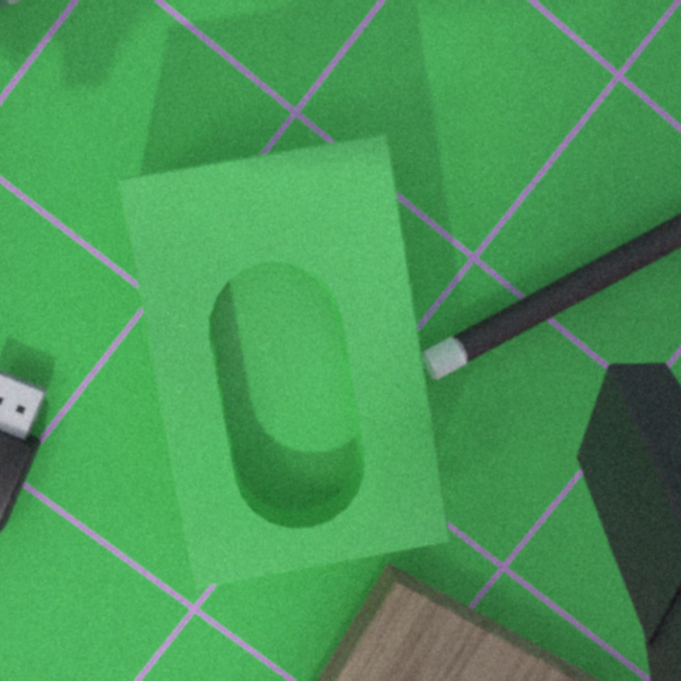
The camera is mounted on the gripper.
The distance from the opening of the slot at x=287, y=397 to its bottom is 0.5 inches.
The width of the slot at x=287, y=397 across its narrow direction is 1.1 inches.
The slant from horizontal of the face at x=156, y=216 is 0 degrees.
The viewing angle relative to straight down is 9 degrees.
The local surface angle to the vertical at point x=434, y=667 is 90 degrees.
